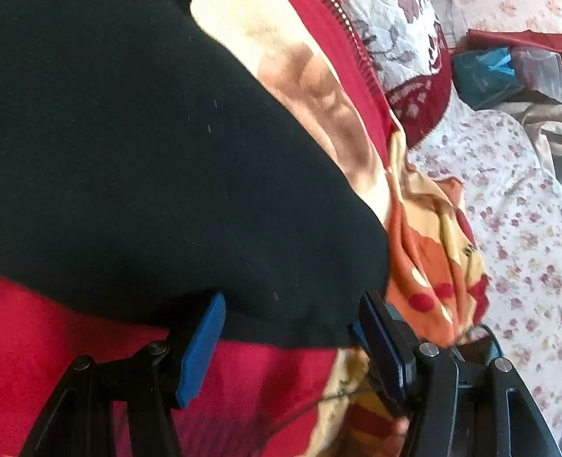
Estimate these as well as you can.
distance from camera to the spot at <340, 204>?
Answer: about 7.6 inches
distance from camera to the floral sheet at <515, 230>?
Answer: about 17.0 inches
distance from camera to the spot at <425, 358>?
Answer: about 2.7 inches
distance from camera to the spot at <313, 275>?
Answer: about 6.9 inches
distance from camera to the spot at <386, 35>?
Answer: about 12.7 inches
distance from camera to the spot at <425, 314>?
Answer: about 11.8 inches
